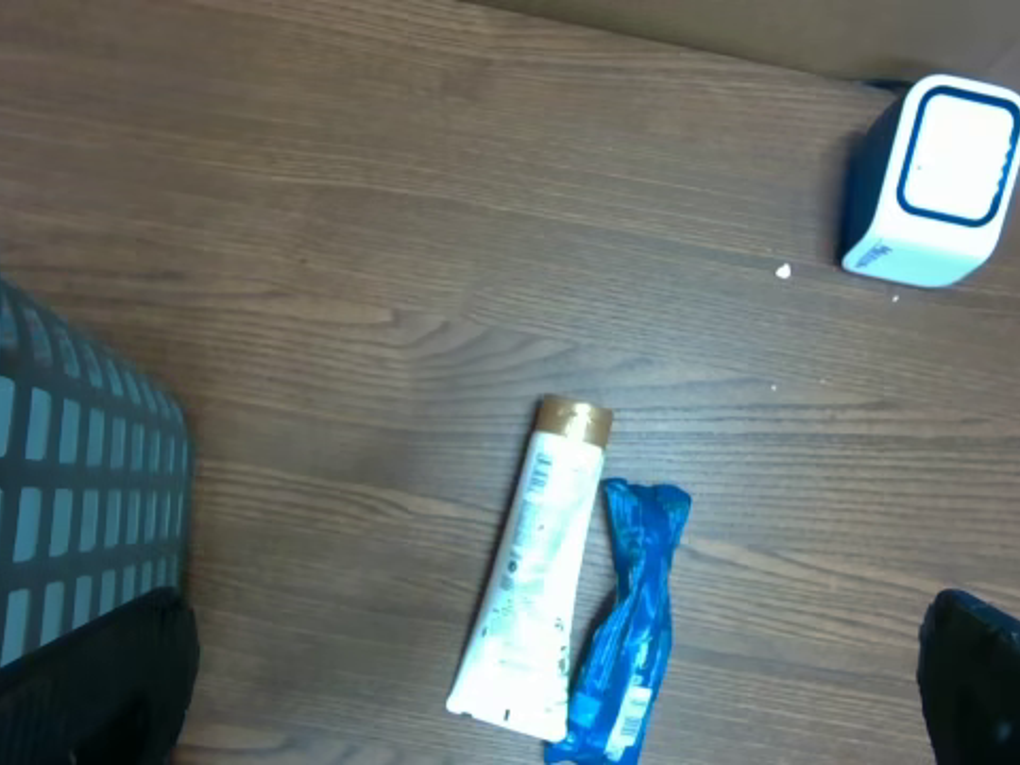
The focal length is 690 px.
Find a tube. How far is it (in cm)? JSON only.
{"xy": [508, 693], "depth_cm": 43.3}
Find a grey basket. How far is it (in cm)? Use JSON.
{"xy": [26, 438], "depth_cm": 24.1}
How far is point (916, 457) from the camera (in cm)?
50.1
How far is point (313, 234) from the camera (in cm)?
49.3
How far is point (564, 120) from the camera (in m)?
0.52
